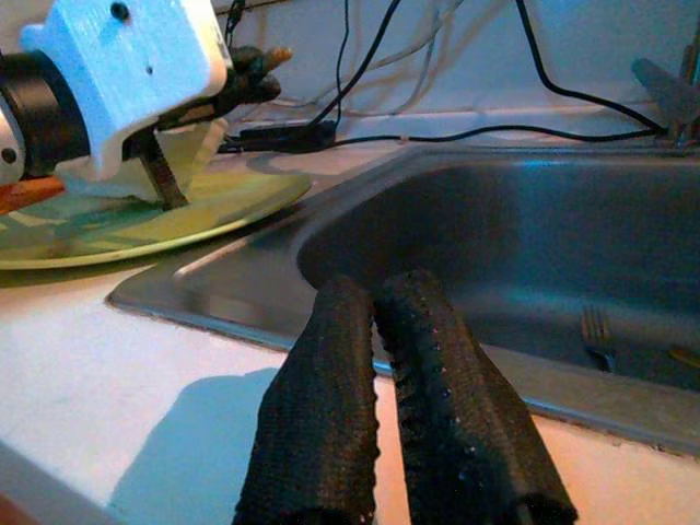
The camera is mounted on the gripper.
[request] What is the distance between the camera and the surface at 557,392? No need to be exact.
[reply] About 12 centimetres.
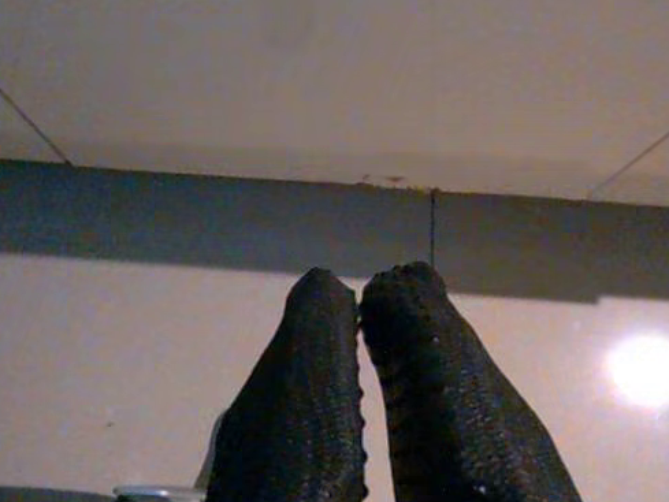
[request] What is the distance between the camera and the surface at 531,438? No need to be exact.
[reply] About 6 centimetres.
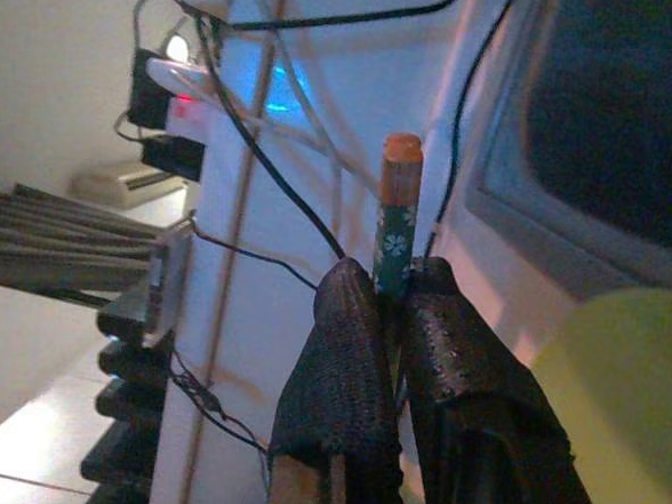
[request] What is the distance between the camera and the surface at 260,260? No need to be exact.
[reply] About 46 centimetres.
